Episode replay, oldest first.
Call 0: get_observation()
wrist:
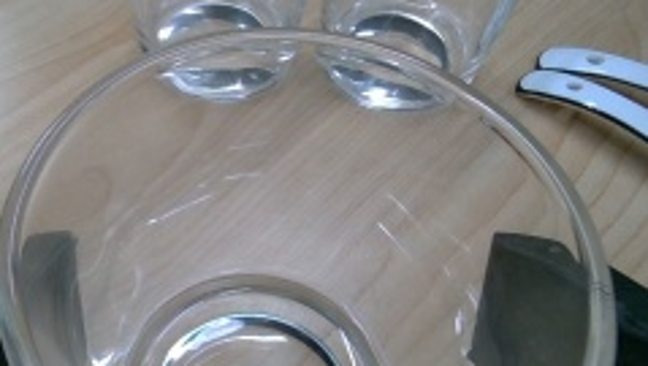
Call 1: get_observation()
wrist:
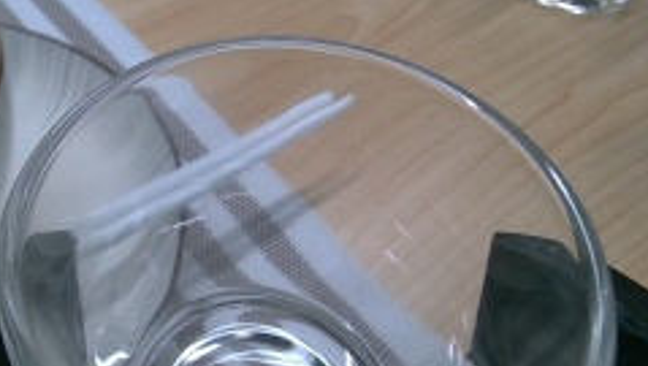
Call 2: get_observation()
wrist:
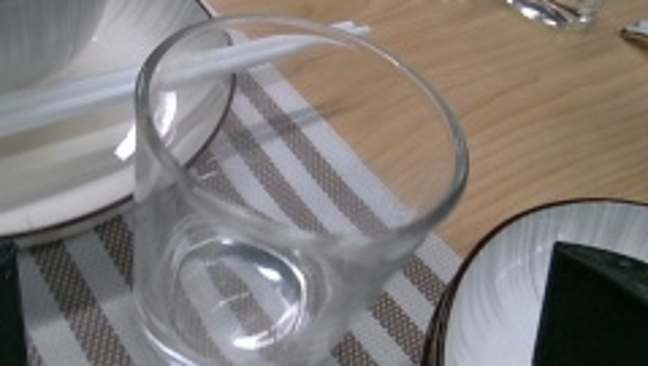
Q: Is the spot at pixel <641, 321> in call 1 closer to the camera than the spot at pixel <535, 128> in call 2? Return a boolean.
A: True
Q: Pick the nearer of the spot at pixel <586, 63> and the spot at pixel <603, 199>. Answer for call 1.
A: The spot at pixel <603, 199>.
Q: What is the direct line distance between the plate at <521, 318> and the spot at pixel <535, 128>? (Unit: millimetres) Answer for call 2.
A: Around 142 mm.
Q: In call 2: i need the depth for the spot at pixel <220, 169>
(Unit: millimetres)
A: Around 227 mm.
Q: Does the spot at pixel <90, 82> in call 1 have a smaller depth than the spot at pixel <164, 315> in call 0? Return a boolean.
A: False
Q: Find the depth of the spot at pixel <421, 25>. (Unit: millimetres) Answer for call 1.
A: Around 307 mm.
